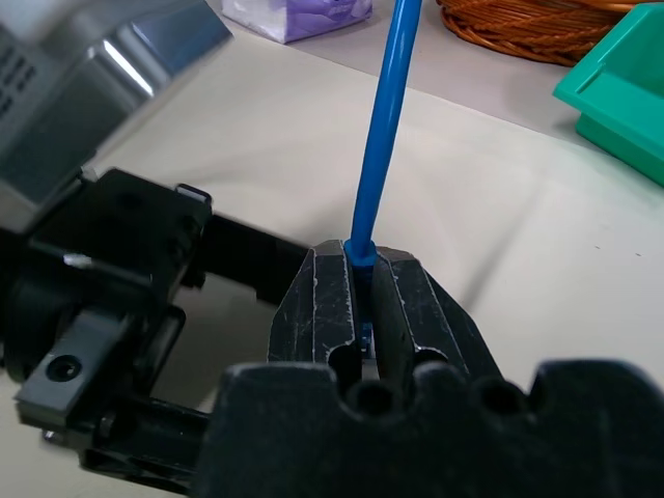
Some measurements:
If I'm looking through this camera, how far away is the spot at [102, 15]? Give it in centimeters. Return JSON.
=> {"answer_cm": 6.5}
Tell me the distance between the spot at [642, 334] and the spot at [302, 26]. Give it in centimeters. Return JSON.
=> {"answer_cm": 34.3}
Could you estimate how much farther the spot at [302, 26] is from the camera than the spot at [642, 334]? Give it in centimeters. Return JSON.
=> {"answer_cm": 20.3}
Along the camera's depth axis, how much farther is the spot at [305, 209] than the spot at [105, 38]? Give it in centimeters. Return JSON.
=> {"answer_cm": 13.6}
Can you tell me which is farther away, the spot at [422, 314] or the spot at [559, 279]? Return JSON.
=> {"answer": "spot at [559, 279]"}
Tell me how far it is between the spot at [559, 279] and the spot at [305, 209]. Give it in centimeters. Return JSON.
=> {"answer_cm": 12.0}
